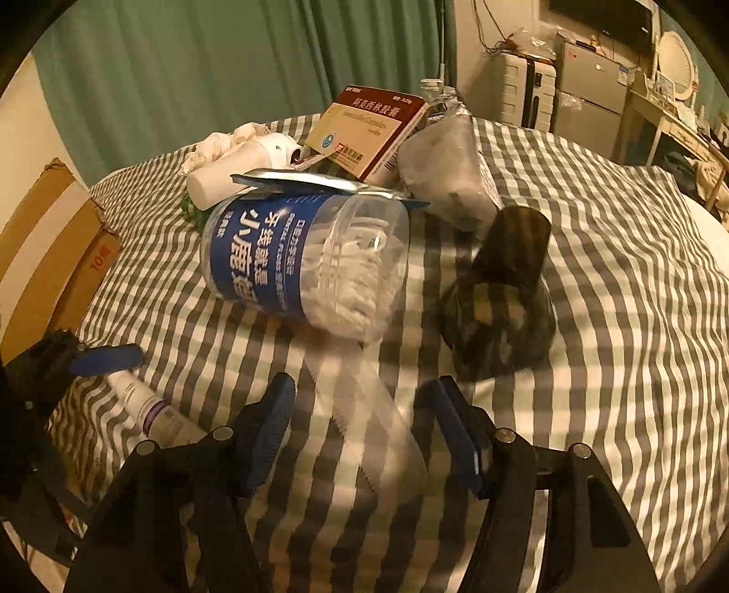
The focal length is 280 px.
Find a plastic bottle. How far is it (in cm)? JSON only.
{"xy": [325, 260], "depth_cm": 9.5}
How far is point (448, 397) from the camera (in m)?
0.10
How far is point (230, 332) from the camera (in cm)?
15.0
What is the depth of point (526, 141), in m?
0.21
